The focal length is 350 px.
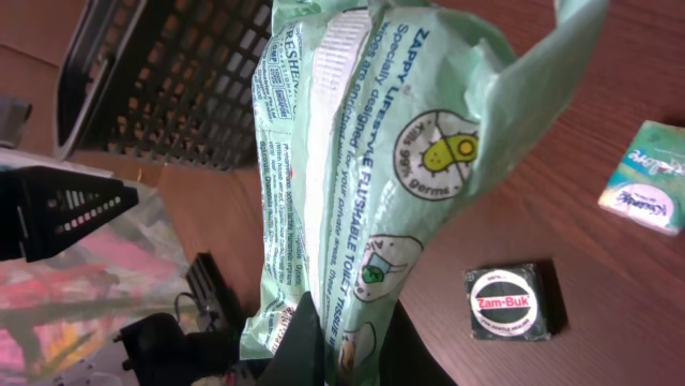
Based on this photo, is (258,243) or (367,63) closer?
(367,63)

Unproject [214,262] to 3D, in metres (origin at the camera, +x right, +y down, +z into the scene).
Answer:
(-0.235, 0.134, 0.654)

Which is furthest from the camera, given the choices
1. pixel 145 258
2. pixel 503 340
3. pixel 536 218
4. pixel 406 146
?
pixel 145 258

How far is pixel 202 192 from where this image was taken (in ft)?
2.441

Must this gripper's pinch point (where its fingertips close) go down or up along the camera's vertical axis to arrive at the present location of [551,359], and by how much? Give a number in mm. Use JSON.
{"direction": "down", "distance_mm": 109}

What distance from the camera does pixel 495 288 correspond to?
31.4 centimetres

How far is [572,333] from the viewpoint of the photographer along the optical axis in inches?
11.38

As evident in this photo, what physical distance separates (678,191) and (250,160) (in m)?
0.550

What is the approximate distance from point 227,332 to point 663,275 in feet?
1.714

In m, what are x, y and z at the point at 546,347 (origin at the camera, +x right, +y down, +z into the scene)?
(0.180, 0.136, 0.298)

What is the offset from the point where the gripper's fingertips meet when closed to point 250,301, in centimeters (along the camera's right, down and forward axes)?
(-14.3, 14.4, 46.7)

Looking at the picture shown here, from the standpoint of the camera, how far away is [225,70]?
477mm

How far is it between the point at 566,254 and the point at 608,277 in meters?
0.033

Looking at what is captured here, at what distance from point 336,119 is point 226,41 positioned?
448 millimetres

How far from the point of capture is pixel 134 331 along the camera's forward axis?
0.440 metres

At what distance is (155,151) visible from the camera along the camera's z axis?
50.0 cm

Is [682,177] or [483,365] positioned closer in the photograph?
[682,177]

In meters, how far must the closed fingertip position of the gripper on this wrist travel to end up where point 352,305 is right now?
0.031

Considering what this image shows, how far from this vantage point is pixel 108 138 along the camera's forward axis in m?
0.441

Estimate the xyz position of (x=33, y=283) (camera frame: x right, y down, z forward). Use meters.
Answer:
(-0.784, 0.236, 0.882)

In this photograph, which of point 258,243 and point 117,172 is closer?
point 258,243

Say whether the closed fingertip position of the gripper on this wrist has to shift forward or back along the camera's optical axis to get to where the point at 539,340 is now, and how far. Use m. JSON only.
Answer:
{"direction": "forward", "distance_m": 0.193}

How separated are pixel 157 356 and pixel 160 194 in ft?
1.812

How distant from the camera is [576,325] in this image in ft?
0.948

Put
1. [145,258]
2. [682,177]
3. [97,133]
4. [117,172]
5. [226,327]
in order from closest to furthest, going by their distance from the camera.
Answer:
[682,177], [97,133], [226,327], [117,172], [145,258]

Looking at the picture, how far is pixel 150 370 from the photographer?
1.367 ft

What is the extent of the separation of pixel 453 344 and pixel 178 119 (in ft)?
1.465
